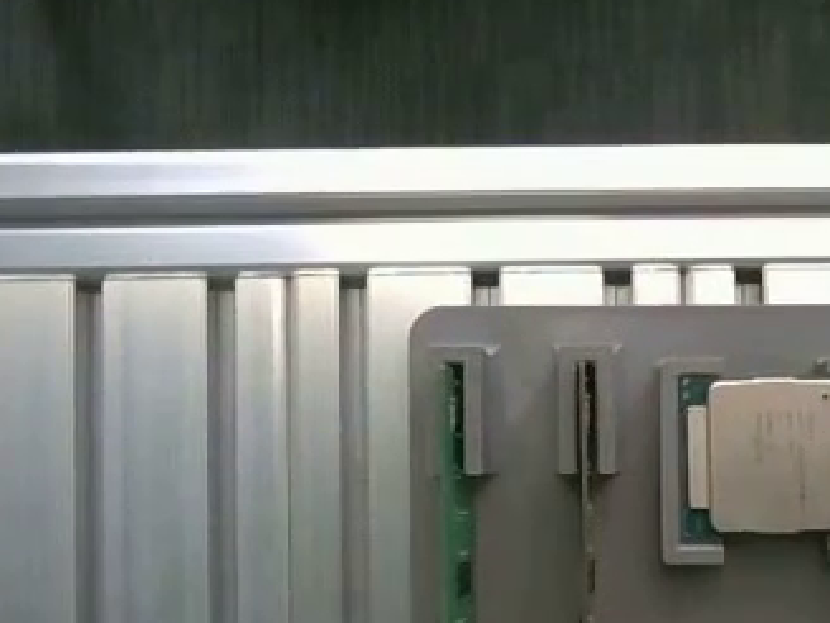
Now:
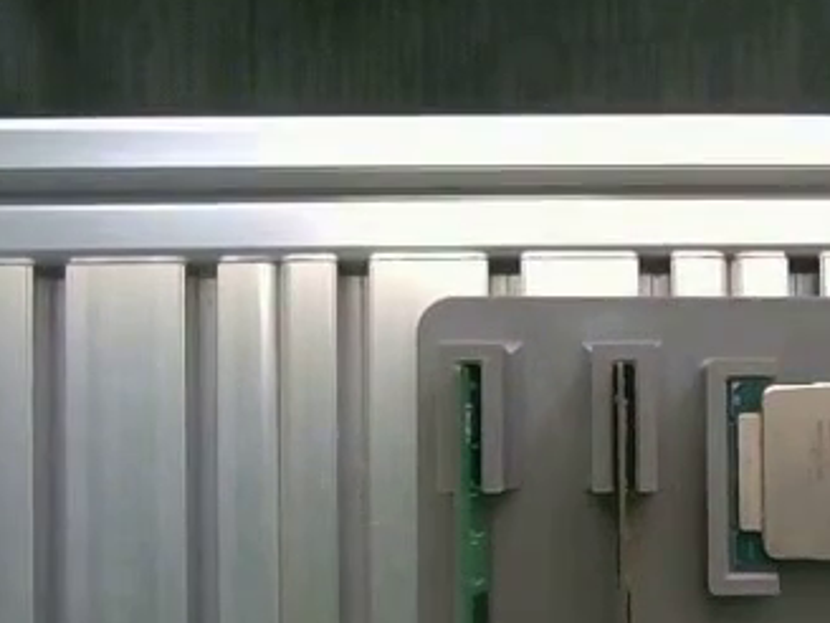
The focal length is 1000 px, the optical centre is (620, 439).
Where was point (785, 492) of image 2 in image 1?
[729, 474]
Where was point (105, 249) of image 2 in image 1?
[135, 266]
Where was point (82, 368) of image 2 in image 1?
[117, 370]
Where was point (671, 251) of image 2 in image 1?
[632, 265]
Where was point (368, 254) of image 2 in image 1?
[366, 269]
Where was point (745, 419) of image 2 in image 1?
[693, 411]
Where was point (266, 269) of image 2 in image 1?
[278, 283]
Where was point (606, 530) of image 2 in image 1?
[572, 507]
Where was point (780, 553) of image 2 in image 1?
[725, 527]
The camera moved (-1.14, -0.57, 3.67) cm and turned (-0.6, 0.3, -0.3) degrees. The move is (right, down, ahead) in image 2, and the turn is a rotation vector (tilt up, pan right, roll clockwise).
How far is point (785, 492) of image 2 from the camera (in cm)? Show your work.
Same point in image 1: (729, 474)
Lens distortion: small
Without the rotation = (729, 474) rotated by (0.6, -0.3, 0.3) degrees = (724, 464)
Disparity in x = 724 - 785 = -61 px
Pixels from centre = 724 - 620 = 104 px
Depth = (focal length * move right - pixels from centre * move ahead) / disparity = (1000 * (-1.14) - 104 * 3.67) / (-61) = (-1140 - 381.68) / (-61) = -1521.68 / (-61) = 24.9 cm
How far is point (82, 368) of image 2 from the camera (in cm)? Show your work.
Same point in image 1: (117, 370)
Lens distortion: small
Without the rotation = (117, 370) rotated by (0.6, -0.3, 0.3) degrees = (110, 357)
Disparity in x = 110 - 82 = 28 px
Pixels from centre = 110 - 620 = -510 px
Depth = (focal length * move right - pixels from centre * move ahead) / disparity = (1000 * (-1.14) - (-510) * 3.67) / 28 = (-1140 - (-1871.7)) / 28 = 731.7 / 28 = 26.1 cm
